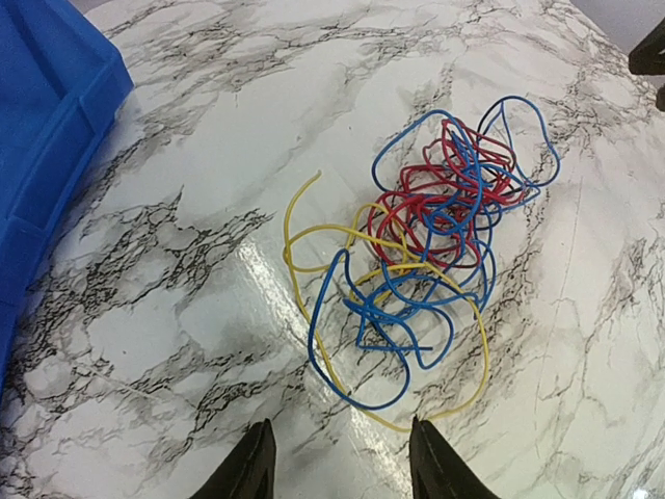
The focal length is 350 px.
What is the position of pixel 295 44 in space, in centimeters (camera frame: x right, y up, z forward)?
(-3.4, 16.4, 23.7)

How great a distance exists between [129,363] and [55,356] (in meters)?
0.052

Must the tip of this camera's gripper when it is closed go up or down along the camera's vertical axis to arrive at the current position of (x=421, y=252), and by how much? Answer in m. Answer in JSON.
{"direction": "up", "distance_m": 0.055}

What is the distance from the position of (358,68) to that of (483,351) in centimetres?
21.1

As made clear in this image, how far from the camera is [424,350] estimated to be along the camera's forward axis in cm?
17.7

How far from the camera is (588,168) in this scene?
23.7 centimetres

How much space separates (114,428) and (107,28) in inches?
13.02

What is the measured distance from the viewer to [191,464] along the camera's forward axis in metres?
0.145

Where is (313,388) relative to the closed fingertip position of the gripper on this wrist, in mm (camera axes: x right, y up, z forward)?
(-14, -12, 72)

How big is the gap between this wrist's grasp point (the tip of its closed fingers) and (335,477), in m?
0.082

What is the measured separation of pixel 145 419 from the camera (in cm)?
14.8

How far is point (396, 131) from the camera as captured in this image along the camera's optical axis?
0.219 meters

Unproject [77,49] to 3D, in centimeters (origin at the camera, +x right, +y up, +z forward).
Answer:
(-15.0, 11.9, 13.8)

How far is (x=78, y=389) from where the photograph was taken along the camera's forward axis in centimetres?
14.7

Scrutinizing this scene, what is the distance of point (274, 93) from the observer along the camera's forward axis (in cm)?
21.8

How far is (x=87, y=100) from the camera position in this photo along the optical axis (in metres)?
0.145

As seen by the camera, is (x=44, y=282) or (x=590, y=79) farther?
(x=590, y=79)

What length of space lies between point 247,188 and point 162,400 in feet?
0.410

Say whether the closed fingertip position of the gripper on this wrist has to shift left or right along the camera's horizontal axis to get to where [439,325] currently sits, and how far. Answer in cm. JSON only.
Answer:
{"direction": "right", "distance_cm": 5.3}

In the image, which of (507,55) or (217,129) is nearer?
(217,129)

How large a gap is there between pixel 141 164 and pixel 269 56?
4.82 inches

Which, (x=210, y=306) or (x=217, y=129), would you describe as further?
(x=217, y=129)

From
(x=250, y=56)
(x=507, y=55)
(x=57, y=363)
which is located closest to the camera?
(x=57, y=363)

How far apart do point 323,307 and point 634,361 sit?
9.21 inches

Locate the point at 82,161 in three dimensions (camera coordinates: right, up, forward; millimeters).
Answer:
(-149, 55, 161)

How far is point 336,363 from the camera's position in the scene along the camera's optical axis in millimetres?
170

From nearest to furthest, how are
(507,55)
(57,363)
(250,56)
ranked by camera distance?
(57,363) < (250,56) < (507,55)
